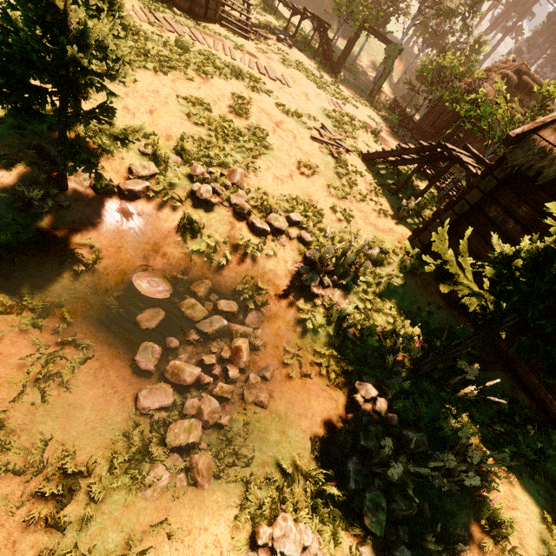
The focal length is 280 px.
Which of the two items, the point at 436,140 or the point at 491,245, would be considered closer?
the point at 491,245

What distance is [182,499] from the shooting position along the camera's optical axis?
3.75 metres

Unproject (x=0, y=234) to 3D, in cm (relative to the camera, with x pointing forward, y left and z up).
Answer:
(440, 440, 68)

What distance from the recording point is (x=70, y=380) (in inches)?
159

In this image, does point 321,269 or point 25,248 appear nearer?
point 25,248

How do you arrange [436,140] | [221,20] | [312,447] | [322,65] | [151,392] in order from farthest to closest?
[322,65]
[436,140]
[221,20]
[312,447]
[151,392]

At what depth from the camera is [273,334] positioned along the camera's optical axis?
6.04 meters

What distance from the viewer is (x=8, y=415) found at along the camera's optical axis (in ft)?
11.6

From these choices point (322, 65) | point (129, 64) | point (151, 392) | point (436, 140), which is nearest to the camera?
point (151, 392)

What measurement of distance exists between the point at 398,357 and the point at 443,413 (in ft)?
4.51

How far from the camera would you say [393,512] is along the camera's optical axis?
14.3 feet

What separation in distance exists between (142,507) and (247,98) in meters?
11.6

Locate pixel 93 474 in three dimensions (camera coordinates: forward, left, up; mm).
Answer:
(3498, 2323, -2476)

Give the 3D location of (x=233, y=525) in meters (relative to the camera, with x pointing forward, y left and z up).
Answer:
(3.56, 0.57, -3.16)

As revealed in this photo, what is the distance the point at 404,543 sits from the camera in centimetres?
421

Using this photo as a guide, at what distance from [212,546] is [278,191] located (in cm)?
754

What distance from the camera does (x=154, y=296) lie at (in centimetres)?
516

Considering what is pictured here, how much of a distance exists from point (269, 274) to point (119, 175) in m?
3.94

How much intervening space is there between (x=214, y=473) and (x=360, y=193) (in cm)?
871

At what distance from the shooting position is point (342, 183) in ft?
31.2

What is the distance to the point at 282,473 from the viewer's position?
4406mm

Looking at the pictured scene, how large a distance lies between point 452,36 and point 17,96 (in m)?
47.9

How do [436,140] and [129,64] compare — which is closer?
[129,64]
